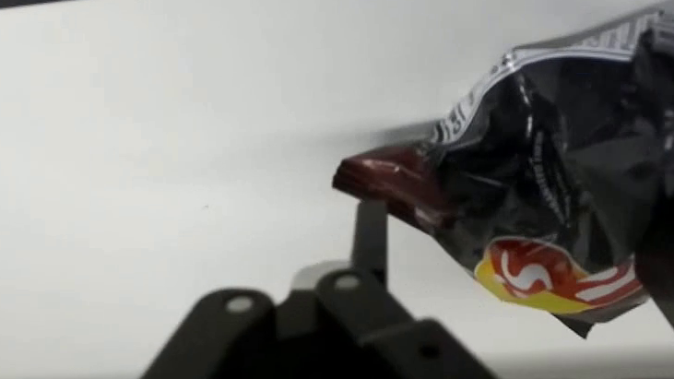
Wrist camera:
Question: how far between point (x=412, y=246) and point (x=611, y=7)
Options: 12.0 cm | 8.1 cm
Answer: 12.0 cm

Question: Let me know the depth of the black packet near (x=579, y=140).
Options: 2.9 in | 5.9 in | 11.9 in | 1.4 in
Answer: 5.9 in

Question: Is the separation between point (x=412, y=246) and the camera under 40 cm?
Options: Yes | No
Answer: Yes

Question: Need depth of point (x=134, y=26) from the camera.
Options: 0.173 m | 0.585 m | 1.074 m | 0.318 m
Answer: 0.173 m

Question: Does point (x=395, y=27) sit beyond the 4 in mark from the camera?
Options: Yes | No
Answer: Yes

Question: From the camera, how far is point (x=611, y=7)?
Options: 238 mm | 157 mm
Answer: 157 mm

